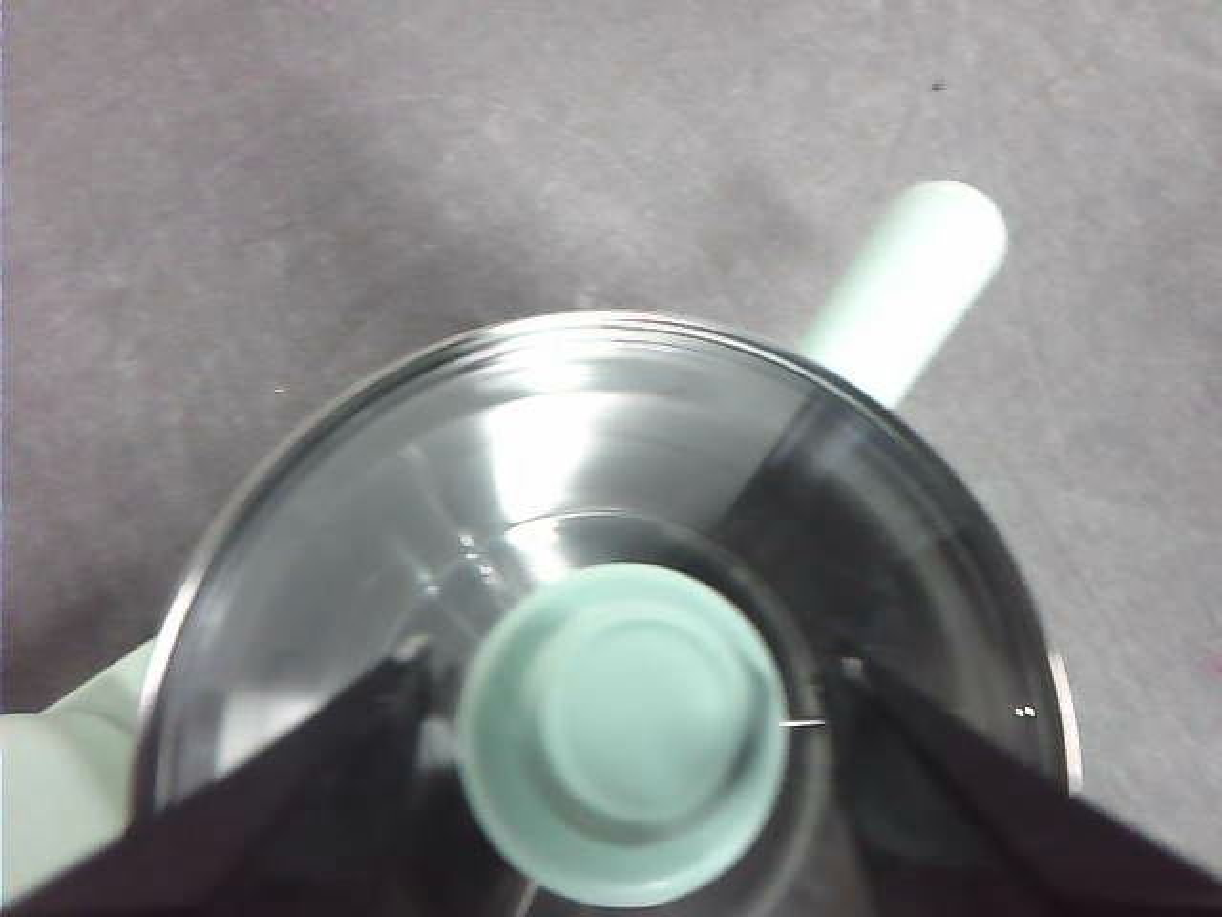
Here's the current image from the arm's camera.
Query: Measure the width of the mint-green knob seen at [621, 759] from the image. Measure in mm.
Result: 47 millimeters.
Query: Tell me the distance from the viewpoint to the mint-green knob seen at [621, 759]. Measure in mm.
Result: 113 millimeters.
